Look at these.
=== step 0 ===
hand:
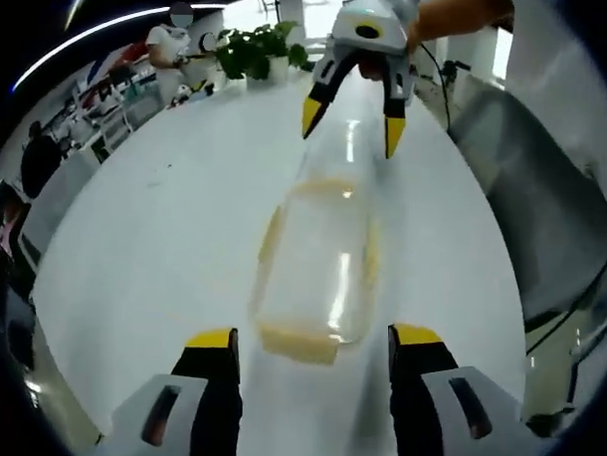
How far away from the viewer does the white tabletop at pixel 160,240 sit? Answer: 24.5 cm.
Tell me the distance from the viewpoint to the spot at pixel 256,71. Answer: 60.6 cm.
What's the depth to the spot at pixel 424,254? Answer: 19.8 cm.
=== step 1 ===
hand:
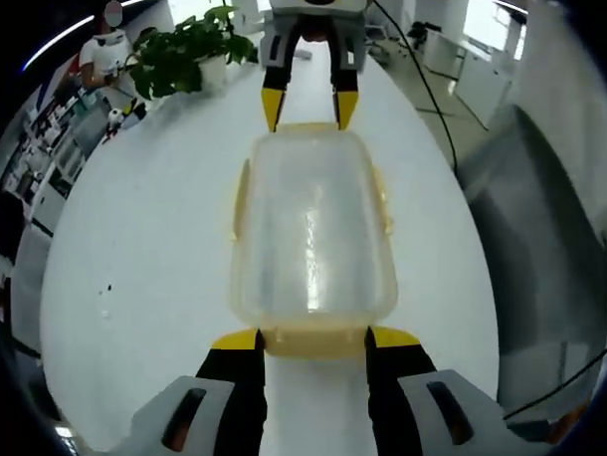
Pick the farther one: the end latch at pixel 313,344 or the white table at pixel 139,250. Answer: The white table.
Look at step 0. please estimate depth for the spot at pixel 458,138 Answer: 36.3 cm.
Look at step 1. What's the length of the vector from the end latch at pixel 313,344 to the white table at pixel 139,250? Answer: 31.4 cm.
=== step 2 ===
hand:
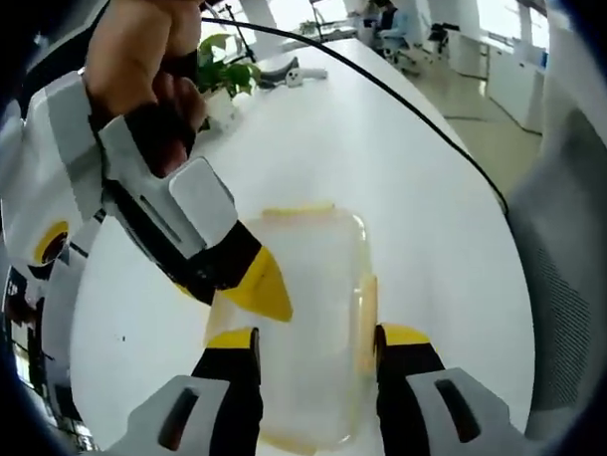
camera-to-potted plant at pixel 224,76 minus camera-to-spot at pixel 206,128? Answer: -6.7 cm.
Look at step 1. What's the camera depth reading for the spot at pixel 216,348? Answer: 7.8 cm.
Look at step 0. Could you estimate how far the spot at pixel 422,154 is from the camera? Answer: 31.1 cm.
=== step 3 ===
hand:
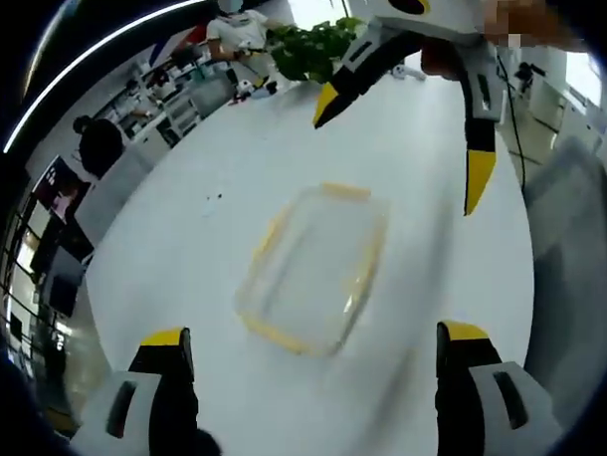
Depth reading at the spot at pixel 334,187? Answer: 34.6 cm.
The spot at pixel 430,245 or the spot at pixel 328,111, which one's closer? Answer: The spot at pixel 328,111.
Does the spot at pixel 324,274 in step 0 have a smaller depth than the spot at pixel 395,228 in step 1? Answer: Yes.
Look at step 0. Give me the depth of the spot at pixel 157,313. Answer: 18.1 cm.
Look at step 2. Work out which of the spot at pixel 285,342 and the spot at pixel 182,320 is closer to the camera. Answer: The spot at pixel 285,342.
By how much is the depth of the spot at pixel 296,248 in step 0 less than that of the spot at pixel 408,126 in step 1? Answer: 12.3 cm.
